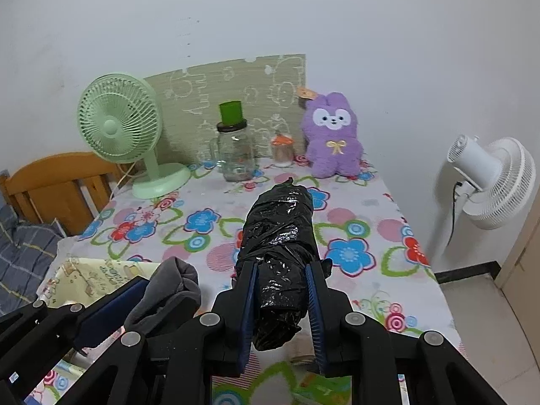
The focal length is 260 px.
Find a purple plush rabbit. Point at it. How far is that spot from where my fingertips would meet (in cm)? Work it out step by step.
Where the fingertips would meet: pixel (282, 276), depth ≈ 12.9 cm
Purple plush rabbit: pixel (328, 122), depth ≈ 57.7 cm
Ahead = object depth − fingertip depth = 57.7 − 12.9 = 44.8 cm
Right of the fingertips ≈ 11.0 cm
Down from the fingertips ≈ -22.9 cm
Total distance = √(ahead² + right² + down²) = √(44.8² + 11.0² + (-22.9)²) = 51.5 cm
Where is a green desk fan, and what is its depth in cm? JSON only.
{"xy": [118, 111], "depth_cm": 42.8}
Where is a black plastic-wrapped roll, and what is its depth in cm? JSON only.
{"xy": [279, 240], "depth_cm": 13.9}
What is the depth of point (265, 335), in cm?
10.9
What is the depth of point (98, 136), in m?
0.45
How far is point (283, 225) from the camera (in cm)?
14.7
